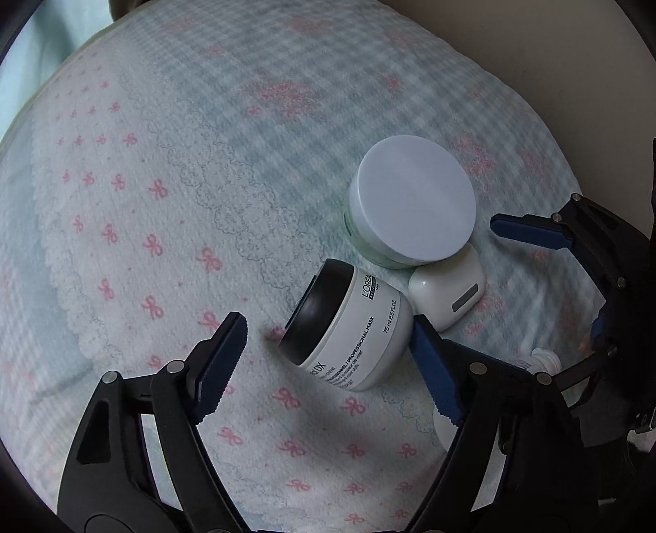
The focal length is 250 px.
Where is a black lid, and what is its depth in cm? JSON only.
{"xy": [317, 308], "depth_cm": 9.3}
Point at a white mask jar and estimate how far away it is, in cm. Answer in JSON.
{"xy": [349, 328], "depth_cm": 9.0}
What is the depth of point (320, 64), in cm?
17.0
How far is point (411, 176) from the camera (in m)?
0.12
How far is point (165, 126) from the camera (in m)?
0.14
